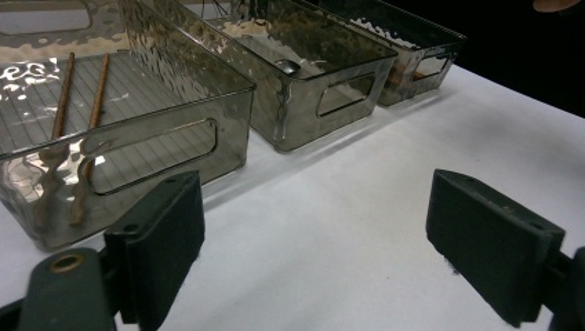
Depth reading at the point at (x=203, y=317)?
16.5 cm

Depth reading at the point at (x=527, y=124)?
41.9 cm

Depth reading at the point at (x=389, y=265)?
21.0 cm

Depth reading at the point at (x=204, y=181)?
23.2 cm

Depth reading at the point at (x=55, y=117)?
25.7 cm

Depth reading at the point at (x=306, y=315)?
17.6 cm

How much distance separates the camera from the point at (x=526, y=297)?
6.6 cm

